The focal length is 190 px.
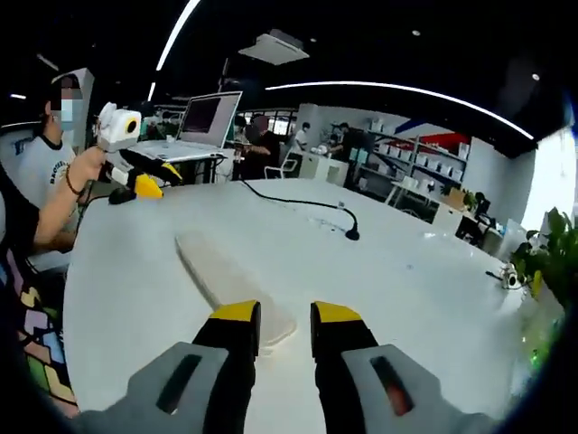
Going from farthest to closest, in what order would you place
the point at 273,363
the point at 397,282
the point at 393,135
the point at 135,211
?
1. the point at 393,135
2. the point at 135,211
3. the point at 397,282
4. the point at 273,363

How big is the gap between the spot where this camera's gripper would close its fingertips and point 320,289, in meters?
0.160

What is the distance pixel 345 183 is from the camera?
4.084 metres

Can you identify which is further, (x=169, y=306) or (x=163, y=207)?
(x=163, y=207)

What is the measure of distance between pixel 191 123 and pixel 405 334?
0.956m

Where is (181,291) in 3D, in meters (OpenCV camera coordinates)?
(-0.140, 0.101, 0.213)

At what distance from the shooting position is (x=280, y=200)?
58.8 centimetres

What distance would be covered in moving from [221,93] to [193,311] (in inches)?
29.70

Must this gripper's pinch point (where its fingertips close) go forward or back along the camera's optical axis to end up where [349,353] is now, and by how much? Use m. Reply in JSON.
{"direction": "back", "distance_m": 0.070}

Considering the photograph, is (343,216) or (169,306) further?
(343,216)

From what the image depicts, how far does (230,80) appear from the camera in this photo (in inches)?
63.67

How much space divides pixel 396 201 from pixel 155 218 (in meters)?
4.120

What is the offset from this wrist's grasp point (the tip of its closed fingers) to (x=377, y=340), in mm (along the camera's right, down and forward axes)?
(104, 103, 57)

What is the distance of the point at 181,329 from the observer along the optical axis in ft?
0.529

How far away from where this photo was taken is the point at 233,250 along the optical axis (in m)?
0.328

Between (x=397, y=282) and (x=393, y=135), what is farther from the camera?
(x=393, y=135)

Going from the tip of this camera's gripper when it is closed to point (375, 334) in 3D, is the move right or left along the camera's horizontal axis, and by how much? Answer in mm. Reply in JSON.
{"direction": "right", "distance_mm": 105}

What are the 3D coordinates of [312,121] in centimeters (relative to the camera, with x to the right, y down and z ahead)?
(73.1, -271.7, 498.1)

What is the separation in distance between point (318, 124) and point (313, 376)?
5681 mm

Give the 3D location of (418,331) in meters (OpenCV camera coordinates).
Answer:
(0.194, 0.170, 0.191)

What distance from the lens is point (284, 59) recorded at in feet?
8.198

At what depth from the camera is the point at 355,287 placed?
0.936 feet

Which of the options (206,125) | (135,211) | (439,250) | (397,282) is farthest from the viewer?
(206,125)

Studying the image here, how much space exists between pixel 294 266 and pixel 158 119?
4.238 metres

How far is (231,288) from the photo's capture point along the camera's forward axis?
233mm

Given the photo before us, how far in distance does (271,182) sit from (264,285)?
0.659 metres

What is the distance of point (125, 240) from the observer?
0.874 feet
